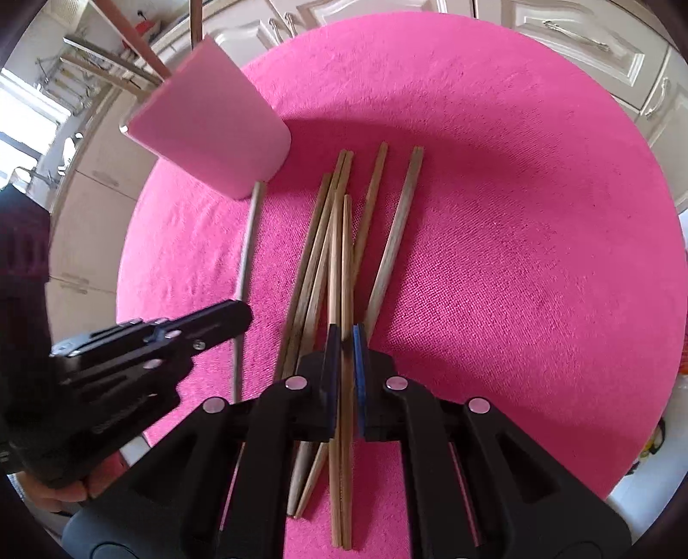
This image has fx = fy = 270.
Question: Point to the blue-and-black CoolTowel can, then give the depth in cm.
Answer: This image doesn't seem to have a blue-and-black CoolTowel can in it.

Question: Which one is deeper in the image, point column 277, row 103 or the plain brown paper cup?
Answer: The camera can't see the plain brown paper cup from here.

Question: Point to the cup, then give the depth in cm.
Answer: column 207, row 129, 12 centimetres

Question: Tell me how far it is between point column 498, row 220 and point column 496, row 175.
Answer: 3 centimetres

Question: What's the range from the camera to point column 309, row 408?
Answer: 7 centimetres

